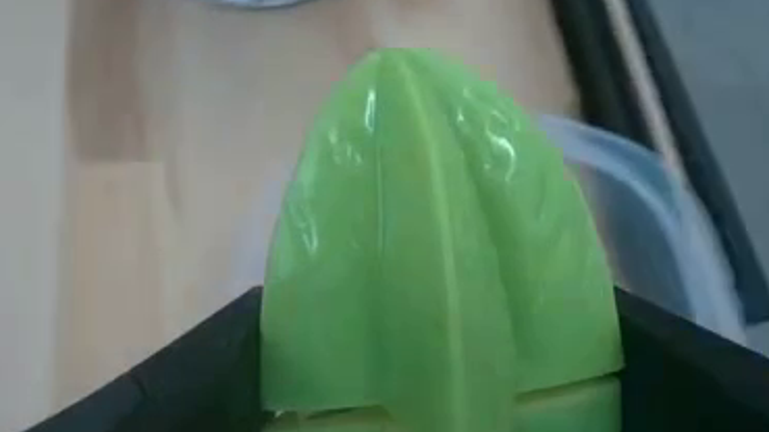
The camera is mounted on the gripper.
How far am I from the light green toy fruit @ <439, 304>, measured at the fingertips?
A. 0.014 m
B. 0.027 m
B
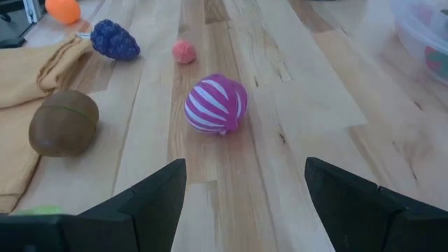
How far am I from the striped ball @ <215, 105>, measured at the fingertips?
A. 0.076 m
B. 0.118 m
A
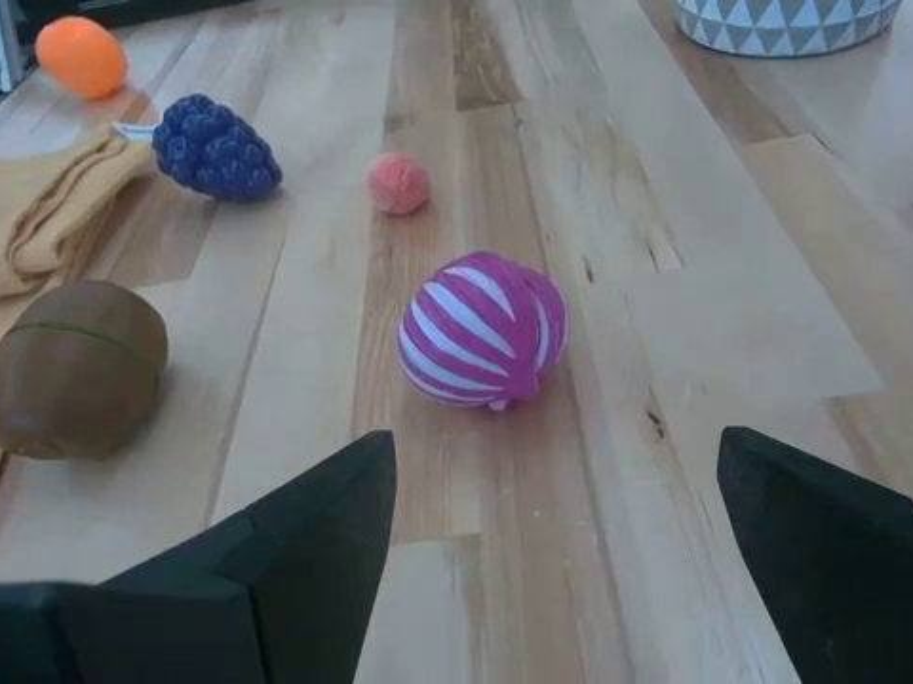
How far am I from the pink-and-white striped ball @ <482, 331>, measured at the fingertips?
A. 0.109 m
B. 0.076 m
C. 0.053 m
B
